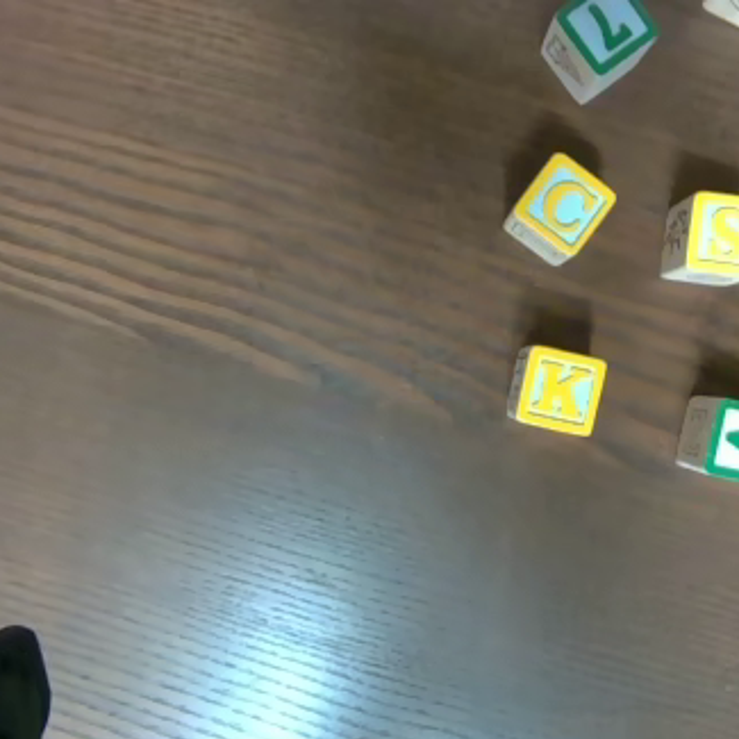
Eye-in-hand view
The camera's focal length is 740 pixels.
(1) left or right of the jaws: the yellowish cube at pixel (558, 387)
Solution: Should be right.
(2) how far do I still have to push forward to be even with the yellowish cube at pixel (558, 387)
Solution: It's 19.0 centimeters.
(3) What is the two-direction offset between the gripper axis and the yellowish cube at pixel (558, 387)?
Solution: It's 6.0 centimeters to the right and 4.6 centimeters down in the gripper's frame.
